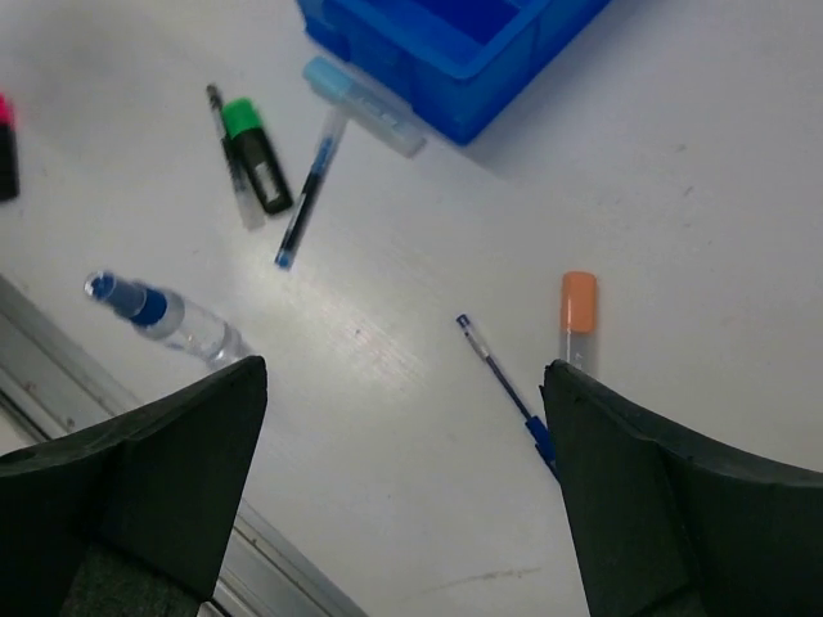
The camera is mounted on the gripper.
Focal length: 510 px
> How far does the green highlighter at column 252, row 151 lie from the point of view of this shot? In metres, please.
approximately 0.40 m
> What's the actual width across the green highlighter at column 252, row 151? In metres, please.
approximately 0.03 m
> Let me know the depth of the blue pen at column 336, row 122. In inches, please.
approximately 16 in
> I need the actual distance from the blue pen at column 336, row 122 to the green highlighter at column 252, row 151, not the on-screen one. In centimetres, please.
approximately 7 cm
